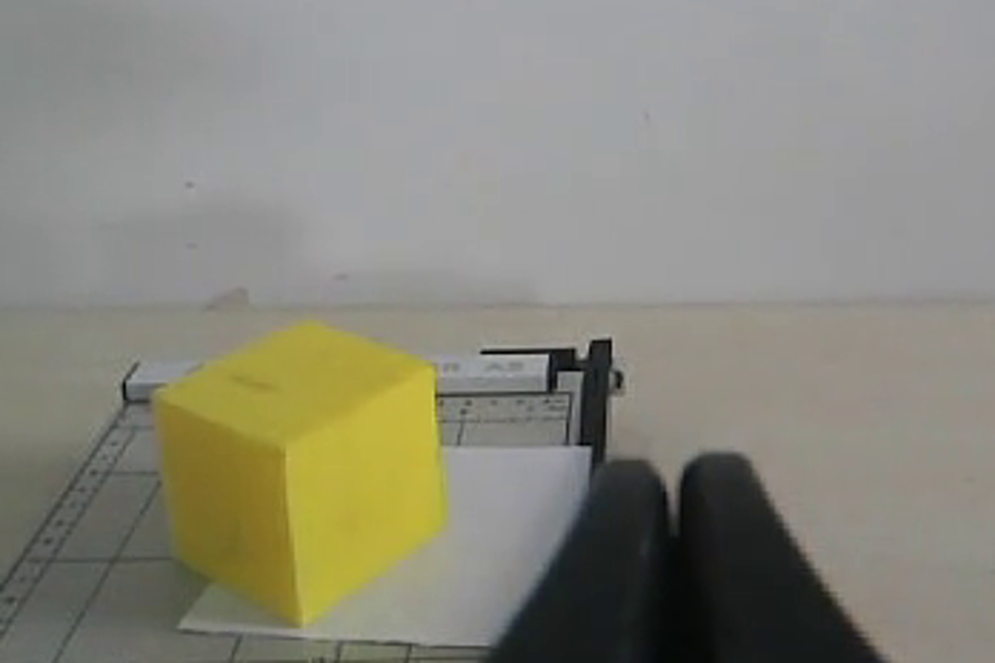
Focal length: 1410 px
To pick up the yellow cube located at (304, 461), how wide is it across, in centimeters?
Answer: roughly 8.4 centimeters
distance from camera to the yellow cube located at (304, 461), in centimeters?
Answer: roughly 40.2 centimeters
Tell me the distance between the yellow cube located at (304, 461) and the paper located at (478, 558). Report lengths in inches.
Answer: roughly 2.9 inches
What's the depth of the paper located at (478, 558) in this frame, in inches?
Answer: roughly 17.5 inches
